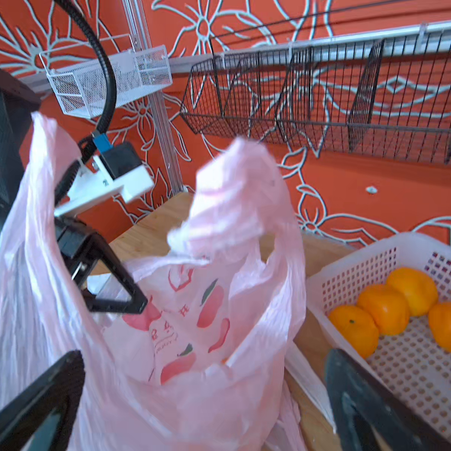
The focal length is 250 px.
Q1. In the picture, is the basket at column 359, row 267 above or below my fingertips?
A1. above

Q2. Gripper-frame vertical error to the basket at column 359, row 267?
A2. 18.0 cm down

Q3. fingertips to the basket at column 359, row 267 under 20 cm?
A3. no

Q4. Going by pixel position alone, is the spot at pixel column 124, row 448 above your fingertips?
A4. no

